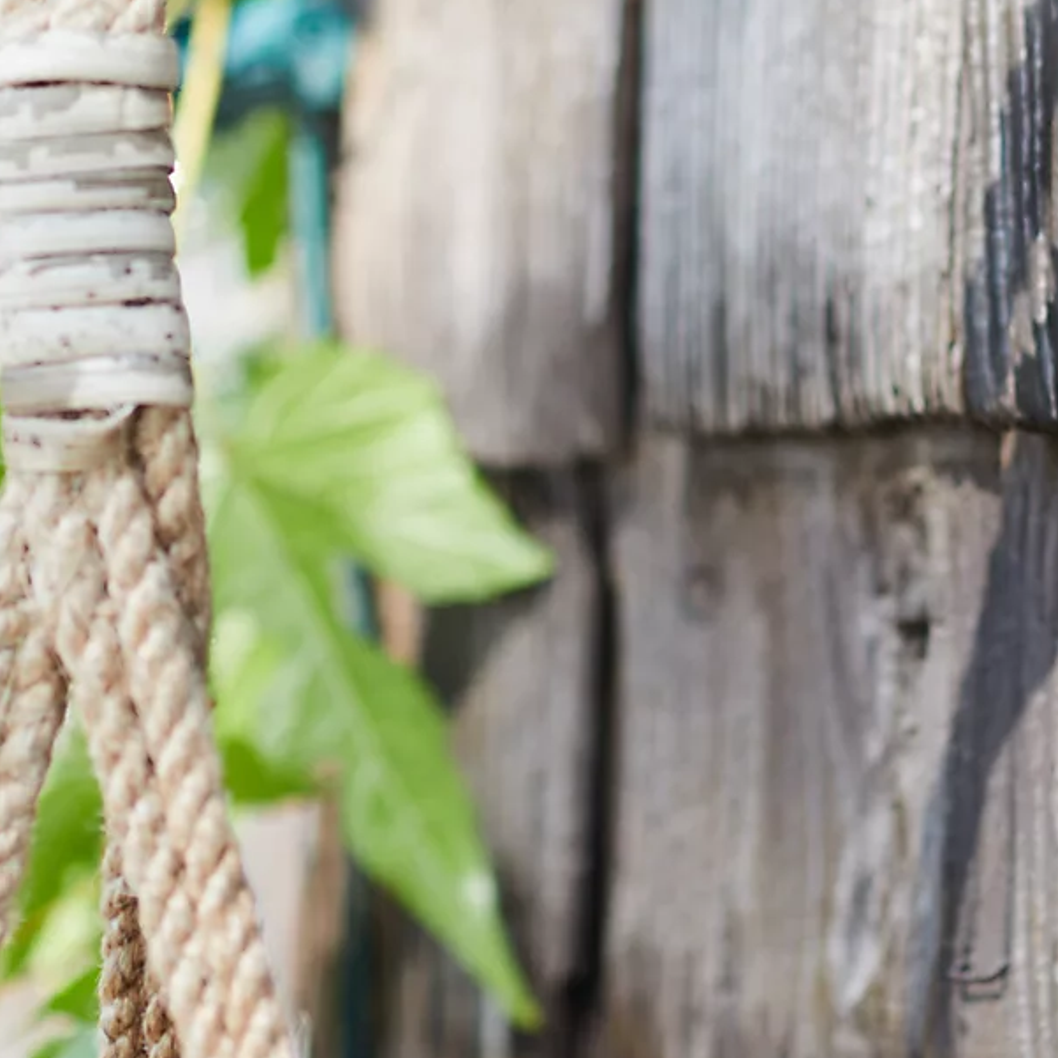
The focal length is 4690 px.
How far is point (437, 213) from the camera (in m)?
1.049
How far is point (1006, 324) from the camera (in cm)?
84.8
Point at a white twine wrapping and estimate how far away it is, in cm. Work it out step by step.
Location: (85, 220)
Edge pixels: (78, 30), (92, 412)
Size in pixels = √((92 − 78)² + (412 − 30)²) = 382 px
Physical size ≈ 5.6 cm
Depth = focal length × physical size ÷ size in pixels = 4690 × 5.6 ÷ 382 = 68.8 cm
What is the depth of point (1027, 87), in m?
0.848
